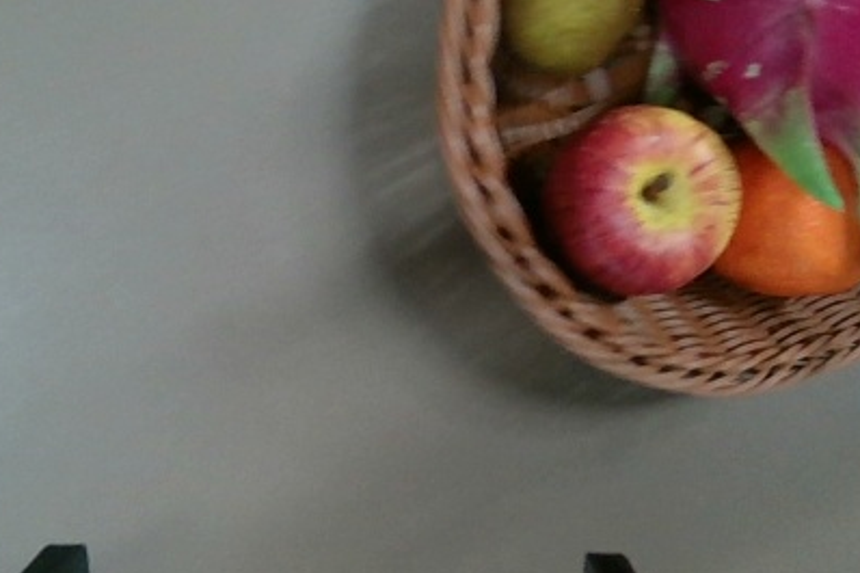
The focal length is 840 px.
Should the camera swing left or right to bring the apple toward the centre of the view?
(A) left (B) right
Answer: (B) right
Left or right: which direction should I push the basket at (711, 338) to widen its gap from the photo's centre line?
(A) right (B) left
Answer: (A) right
